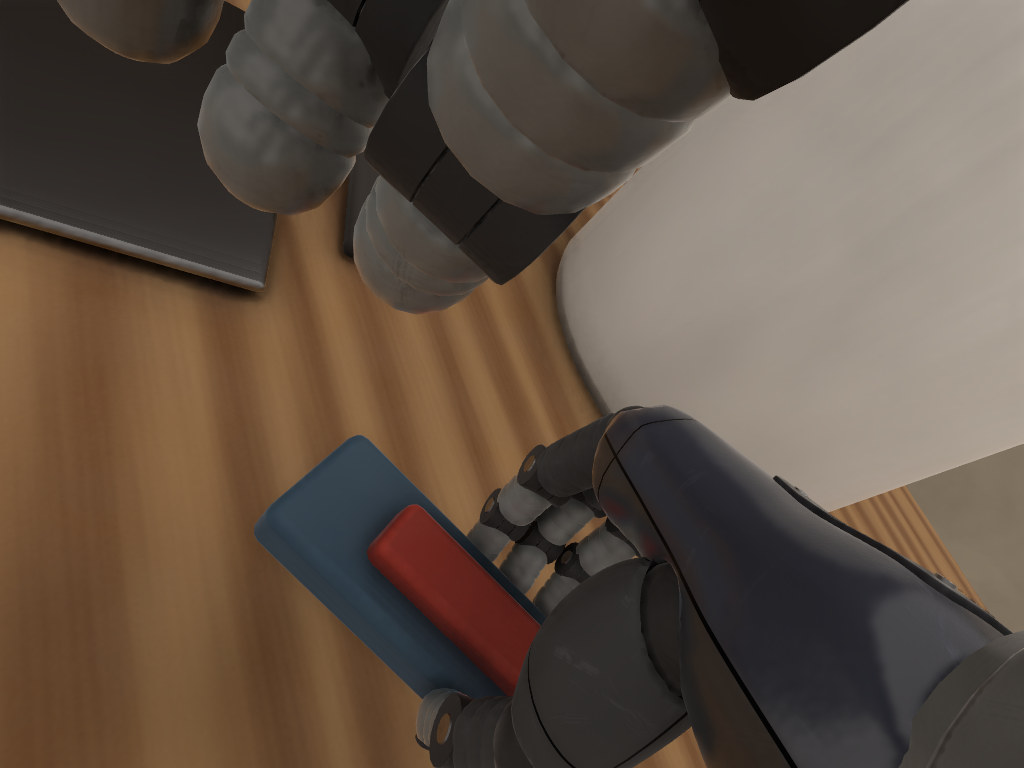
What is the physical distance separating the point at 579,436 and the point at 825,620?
0.305 ft

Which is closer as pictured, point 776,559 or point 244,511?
point 776,559

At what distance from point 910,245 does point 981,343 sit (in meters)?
0.067

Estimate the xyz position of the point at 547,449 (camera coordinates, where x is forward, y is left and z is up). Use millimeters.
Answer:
(175, -12, -22)

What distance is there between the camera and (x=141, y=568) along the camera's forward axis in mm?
203

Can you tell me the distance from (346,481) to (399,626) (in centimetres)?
4.7

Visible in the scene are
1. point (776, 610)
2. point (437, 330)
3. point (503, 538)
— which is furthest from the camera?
point (437, 330)

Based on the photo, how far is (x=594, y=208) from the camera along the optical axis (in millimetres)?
636

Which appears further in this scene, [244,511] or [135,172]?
[135,172]

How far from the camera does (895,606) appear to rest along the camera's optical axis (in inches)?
2.64

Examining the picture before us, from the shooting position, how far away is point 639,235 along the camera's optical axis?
1.314 feet

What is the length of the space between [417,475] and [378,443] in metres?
0.028

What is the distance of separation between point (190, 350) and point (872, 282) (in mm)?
361

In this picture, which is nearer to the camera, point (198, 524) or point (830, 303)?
point (198, 524)

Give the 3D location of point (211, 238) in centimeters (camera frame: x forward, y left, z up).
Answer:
(27.8, 15.8, 7.6)

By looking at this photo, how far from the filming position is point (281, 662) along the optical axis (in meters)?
0.215

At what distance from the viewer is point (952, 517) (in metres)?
2.045

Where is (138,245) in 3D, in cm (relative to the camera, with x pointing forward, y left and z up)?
(25.4, 17.9, 6.6)

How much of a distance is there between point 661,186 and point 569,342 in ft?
0.456

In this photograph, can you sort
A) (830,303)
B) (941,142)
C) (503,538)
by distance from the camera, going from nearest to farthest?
(503,538)
(941,142)
(830,303)

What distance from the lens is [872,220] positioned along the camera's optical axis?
0.943 feet

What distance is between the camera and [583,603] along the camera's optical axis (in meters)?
0.098

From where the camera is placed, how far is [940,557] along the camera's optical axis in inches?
28.84
